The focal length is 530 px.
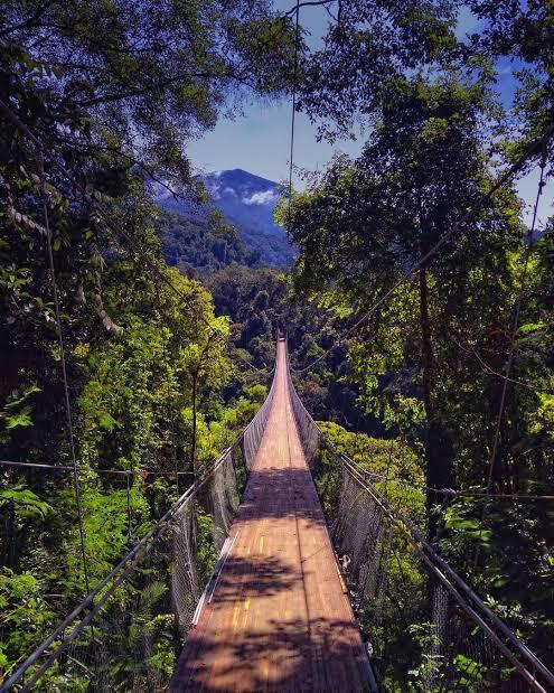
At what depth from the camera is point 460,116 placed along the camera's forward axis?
8.24 m

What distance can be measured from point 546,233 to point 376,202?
4016 millimetres

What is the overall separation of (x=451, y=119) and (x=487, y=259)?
7.51ft

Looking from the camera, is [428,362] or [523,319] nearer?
[523,319]

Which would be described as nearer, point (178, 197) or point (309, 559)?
point (309, 559)

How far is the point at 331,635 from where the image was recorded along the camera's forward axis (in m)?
4.00

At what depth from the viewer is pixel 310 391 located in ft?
156

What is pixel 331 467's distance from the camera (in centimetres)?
927

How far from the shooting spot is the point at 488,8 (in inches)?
221

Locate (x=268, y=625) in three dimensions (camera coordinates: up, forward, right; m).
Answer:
(-2.20, 4.17, -0.07)

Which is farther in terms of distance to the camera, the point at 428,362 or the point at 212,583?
the point at 428,362

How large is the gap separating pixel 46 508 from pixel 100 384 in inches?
102

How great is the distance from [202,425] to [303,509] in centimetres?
1008

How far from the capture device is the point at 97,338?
448 cm

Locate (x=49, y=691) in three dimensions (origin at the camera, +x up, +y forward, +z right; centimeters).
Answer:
(-201, 309, -133)

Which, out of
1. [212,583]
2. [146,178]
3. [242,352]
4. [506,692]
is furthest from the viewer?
[242,352]

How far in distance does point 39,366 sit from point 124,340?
1445mm

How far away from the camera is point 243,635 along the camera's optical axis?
3.99m

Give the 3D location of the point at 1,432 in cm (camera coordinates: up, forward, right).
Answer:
(-69, 423, -220)

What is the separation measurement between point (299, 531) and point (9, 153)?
17.5 ft

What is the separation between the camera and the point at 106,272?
5297 millimetres

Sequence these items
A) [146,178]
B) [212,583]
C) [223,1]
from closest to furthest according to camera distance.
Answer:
1. [212,583]
2. [223,1]
3. [146,178]

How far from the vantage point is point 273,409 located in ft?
69.2
